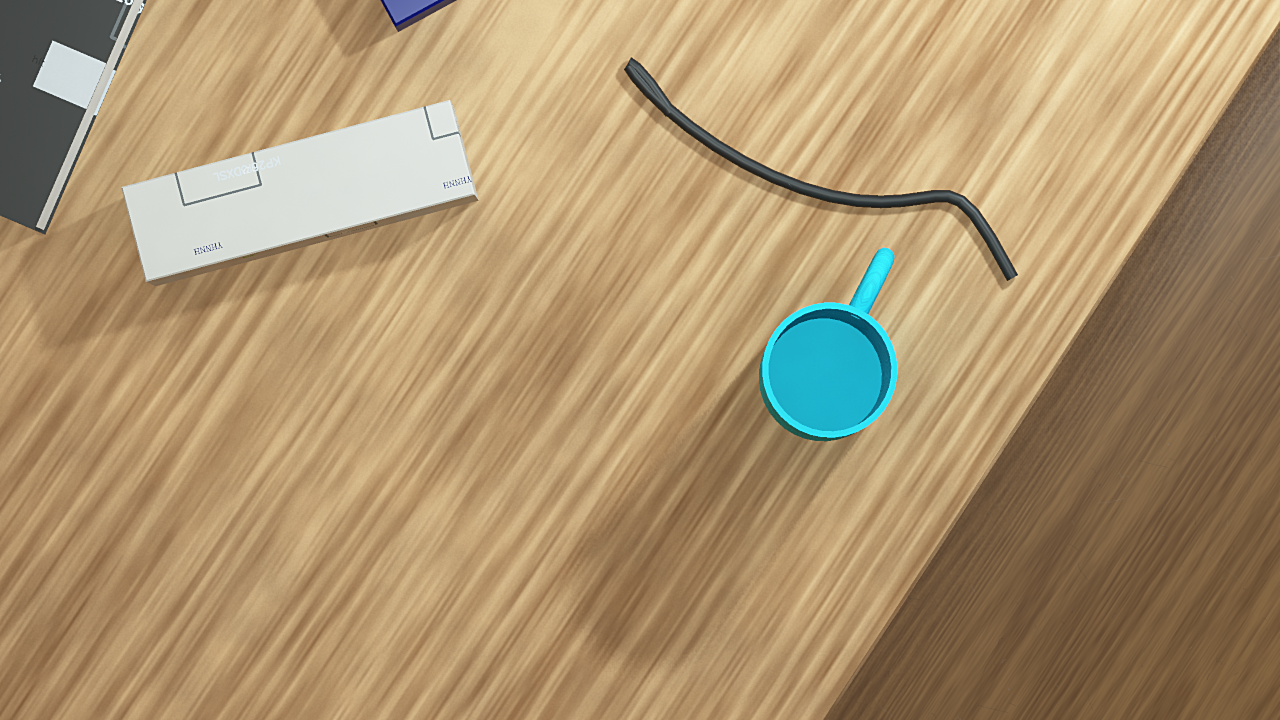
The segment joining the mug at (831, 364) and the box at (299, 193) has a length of 0.29 m.
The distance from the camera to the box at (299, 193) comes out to 1.86 m.
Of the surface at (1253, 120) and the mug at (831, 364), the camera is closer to the mug at (831, 364).
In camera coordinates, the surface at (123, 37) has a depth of 1.89 m.
